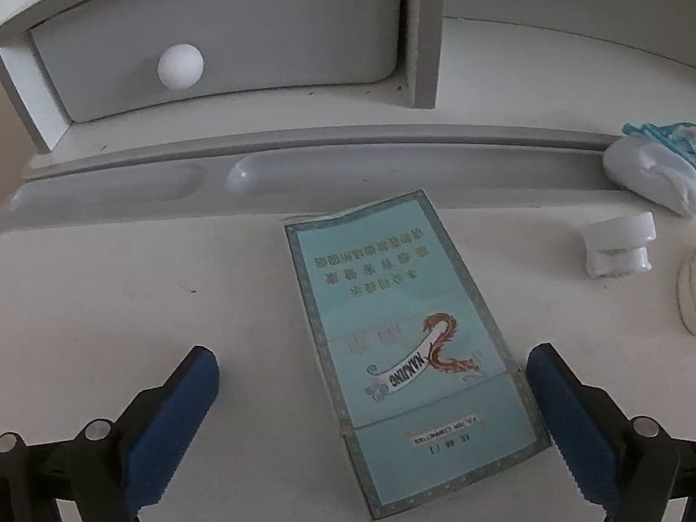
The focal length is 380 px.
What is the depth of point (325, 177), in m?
0.170
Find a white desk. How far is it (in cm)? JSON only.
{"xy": [182, 287], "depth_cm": 13.9}
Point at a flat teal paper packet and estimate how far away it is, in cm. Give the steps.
Location: (410, 343)
Edge pixels: (324, 376), (490, 313)
Apparent size = sqrt((490 - 324)**2 + (376 - 313)**2) = 178 px
Actual size ~ 5.7 cm
Depth = focal length * actual size / apparent size = 380 * 5.7 / 178 = 12.2 cm
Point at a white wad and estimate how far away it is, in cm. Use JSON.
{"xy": [620, 247], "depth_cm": 12.2}
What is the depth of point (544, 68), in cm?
23.3
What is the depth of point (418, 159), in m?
0.175
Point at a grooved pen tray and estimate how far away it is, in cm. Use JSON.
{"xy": [430, 163], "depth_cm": 17.3}
